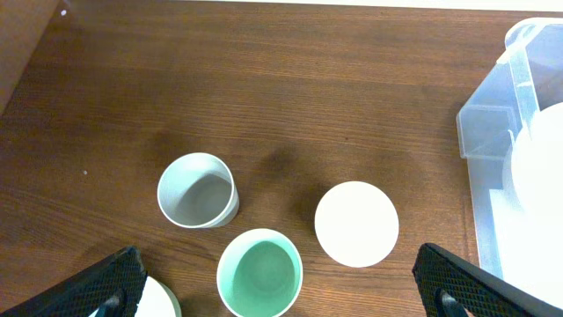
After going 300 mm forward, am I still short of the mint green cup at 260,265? No.
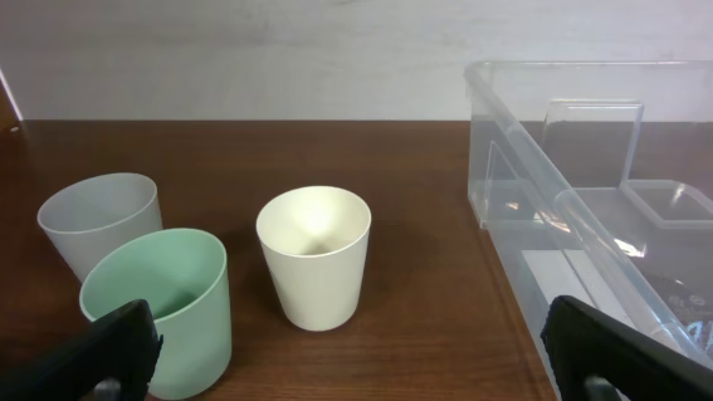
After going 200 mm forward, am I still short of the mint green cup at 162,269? No.
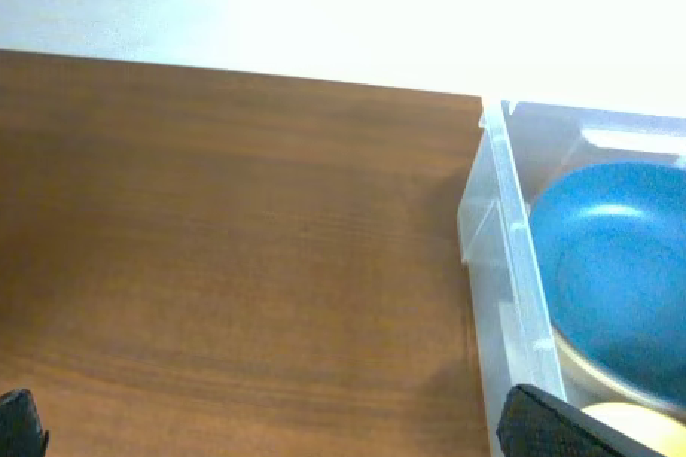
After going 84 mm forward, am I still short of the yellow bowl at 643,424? Yes.
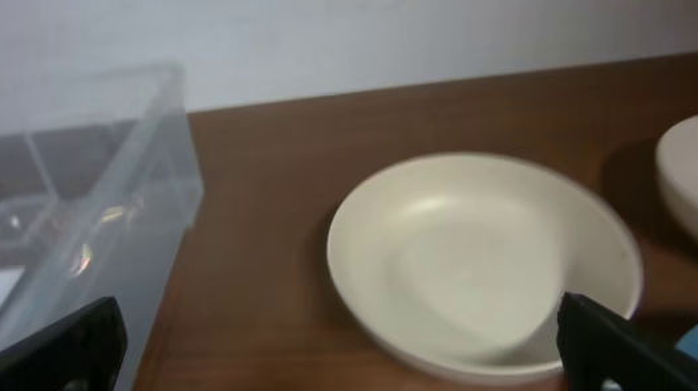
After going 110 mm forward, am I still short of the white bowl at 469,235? Yes.
